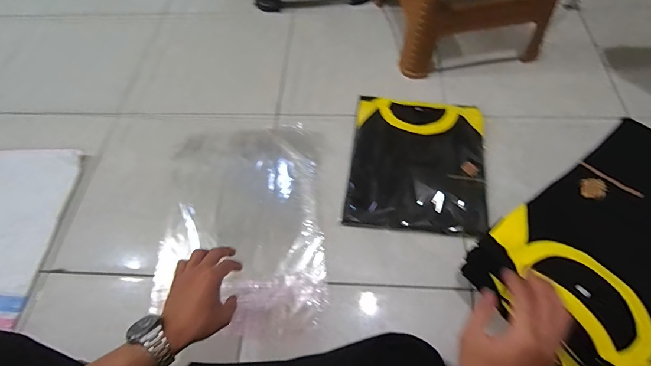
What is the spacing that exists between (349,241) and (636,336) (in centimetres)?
42.1

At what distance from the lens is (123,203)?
2.485ft

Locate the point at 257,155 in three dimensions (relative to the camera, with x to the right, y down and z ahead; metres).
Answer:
(-0.151, -0.061, 0.800)

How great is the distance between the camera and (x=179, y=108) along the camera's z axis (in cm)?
92.3

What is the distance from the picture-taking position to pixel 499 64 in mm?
910

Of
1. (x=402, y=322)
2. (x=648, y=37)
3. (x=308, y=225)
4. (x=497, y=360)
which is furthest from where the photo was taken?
(x=648, y=37)

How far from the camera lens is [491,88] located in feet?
2.870

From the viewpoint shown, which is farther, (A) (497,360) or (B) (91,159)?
(B) (91,159)

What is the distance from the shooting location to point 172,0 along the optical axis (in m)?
1.121

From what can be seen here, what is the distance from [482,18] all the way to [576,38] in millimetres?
329

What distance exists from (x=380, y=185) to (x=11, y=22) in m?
1.195

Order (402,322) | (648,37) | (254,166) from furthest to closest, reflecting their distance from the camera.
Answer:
(648,37) → (254,166) → (402,322)

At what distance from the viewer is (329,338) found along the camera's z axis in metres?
0.599

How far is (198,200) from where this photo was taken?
754mm

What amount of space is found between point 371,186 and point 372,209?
4.9 centimetres

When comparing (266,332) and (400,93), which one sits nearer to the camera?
(266,332)

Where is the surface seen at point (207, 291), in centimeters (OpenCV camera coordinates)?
(-15.8, 14.6, 48.2)

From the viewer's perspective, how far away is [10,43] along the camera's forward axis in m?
1.034

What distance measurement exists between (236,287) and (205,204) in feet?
0.633

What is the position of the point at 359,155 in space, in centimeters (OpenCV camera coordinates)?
(7.3, -5.9, 77.6)

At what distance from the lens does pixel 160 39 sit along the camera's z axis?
3.300 ft

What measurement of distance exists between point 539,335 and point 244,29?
98.5 centimetres

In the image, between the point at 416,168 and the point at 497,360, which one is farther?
the point at 416,168
